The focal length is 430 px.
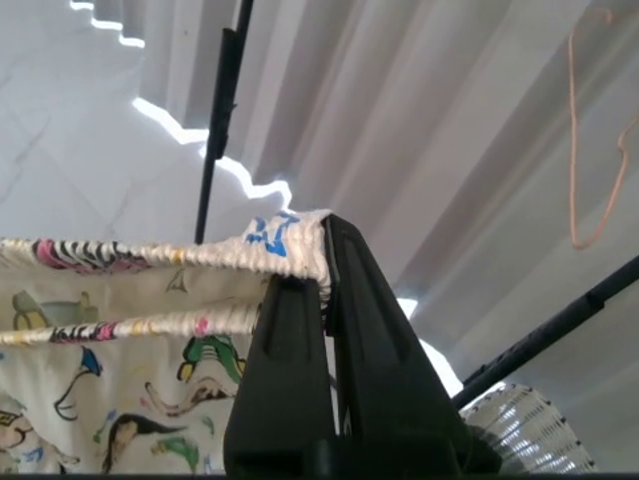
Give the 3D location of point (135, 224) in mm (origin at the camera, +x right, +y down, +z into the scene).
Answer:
(-599, -50, 1341)

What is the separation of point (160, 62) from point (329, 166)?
77.2cm

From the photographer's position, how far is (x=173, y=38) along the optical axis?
4.591 ft

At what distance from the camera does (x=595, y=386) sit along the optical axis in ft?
3.304

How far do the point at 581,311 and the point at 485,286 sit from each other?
1.643 feet

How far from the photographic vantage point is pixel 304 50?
119.2 cm

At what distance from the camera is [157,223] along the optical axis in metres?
1.370

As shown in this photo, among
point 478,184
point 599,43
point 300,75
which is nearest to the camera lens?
point 599,43

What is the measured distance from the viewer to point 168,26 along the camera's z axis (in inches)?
54.11

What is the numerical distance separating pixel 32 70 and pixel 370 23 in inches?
56.19

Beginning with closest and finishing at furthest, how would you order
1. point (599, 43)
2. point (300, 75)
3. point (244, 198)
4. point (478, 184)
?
point (599, 43)
point (478, 184)
point (300, 75)
point (244, 198)

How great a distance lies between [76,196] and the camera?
1.337 m

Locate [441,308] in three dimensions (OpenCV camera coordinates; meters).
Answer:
(0.321, 0.184, 1.185)

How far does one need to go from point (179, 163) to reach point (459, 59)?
3.380 ft

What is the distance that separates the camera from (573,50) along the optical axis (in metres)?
0.809

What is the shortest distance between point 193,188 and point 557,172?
110.5 cm

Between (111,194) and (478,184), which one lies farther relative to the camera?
(111,194)

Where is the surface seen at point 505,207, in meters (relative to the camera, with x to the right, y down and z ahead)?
(0.404, -0.072, 0.981)

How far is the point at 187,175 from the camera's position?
1.531m

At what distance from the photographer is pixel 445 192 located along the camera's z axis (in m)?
1.066

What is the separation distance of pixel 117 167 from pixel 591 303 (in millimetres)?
1426

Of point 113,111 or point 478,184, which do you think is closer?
point 478,184

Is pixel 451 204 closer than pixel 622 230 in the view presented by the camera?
No
